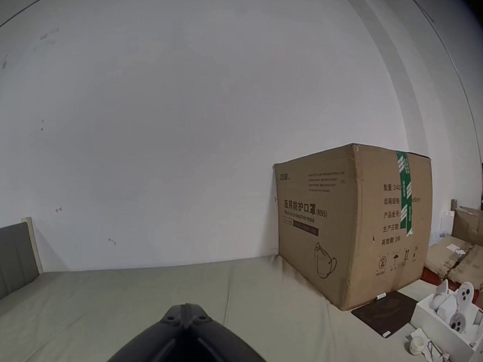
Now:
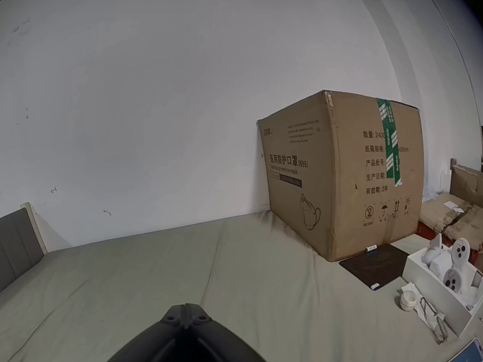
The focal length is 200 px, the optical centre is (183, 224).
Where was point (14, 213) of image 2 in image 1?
[14, 226]
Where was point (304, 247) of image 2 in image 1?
[316, 295]
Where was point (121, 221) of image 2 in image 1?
[125, 252]
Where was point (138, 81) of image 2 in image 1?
[161, 111]
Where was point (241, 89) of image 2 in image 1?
[261, 131]
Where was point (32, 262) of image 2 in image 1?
[27, 280]
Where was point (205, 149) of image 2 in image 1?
[221, 188]
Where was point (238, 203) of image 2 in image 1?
[248, 246]
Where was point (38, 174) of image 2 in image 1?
[45, 190]
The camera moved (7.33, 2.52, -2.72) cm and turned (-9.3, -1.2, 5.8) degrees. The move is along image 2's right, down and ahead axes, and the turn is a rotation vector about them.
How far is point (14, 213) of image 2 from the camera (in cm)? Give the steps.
In image 1: (14, 226)
Lens distortion: too large to triangulate
Depth by eye ≈ 98.1 cm
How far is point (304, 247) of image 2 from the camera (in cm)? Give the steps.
In image 1: (316, 295)
Lens distortion: too large to triangulate
Depth by eye ≈ 62.5 cm
